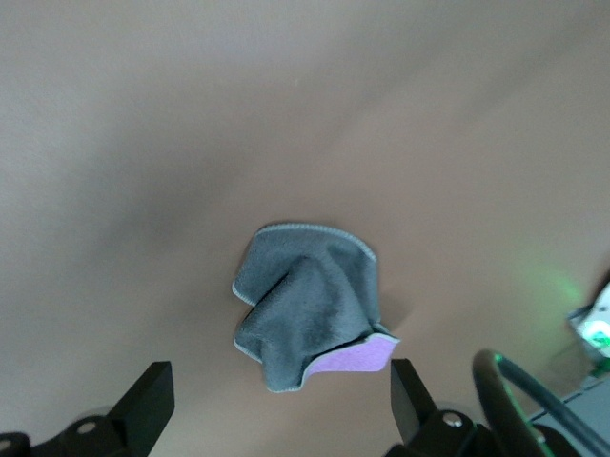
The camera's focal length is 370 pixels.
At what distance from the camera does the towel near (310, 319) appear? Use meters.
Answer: 0.376 m
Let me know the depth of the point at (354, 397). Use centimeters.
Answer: 47.6 cm
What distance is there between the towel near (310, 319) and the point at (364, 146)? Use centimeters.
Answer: 18.3 cm
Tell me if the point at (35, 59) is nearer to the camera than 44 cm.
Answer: yep
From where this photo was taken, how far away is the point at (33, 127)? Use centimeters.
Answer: 24.4 cm
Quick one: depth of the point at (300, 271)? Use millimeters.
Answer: 339 mm
